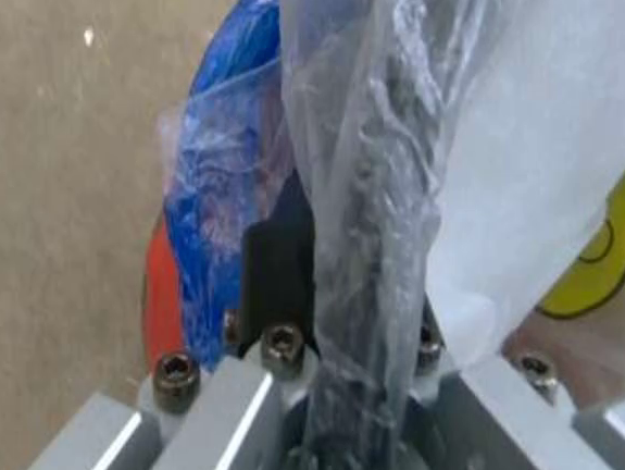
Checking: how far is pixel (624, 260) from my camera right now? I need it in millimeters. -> The depth is 223 millimeters.
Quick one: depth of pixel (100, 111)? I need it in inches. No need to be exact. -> Close to 16 inches.
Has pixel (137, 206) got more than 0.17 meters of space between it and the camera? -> Yes
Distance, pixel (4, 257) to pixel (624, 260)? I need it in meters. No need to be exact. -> Somewhere around 0.36 meters.
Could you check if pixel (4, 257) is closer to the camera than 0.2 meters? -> No
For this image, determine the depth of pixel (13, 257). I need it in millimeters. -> Approximately 351 millimeters.
